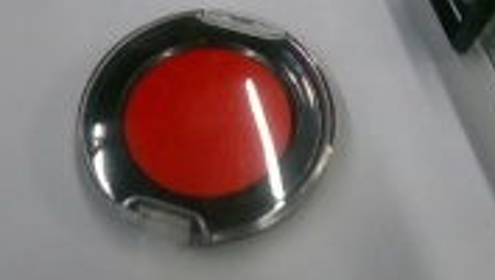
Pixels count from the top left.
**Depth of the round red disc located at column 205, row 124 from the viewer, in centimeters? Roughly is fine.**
It's 15 cm away.

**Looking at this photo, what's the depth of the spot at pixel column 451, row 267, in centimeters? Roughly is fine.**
Roughly 14 cm.

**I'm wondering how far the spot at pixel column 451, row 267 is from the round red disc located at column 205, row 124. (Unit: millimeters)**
~65 mm

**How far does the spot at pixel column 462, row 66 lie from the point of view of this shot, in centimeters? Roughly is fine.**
Depth: 16 cm.

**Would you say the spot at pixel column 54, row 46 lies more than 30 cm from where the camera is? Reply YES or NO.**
NO

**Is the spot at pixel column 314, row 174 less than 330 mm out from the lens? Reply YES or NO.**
YES

